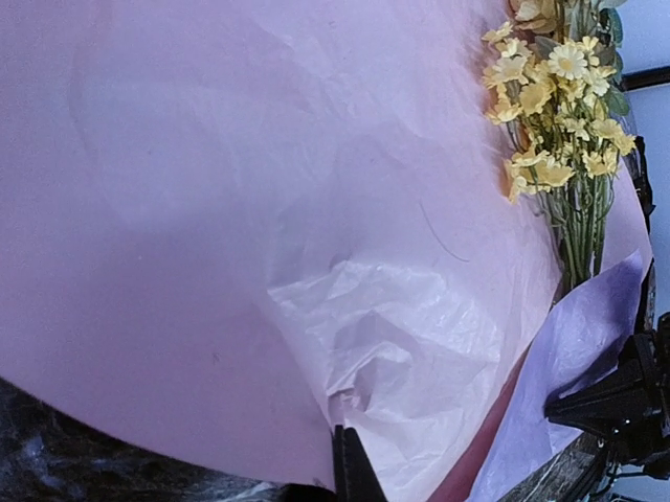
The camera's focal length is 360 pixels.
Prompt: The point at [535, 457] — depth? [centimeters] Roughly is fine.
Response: ~20 cm

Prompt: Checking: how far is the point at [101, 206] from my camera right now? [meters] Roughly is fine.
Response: ~0.08 m

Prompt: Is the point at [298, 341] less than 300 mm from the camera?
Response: yes

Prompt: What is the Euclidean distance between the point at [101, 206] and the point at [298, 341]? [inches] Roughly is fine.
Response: ~3 in

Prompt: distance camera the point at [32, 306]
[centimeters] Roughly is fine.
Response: ~7 cm

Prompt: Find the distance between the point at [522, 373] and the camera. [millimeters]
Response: ~195 mm

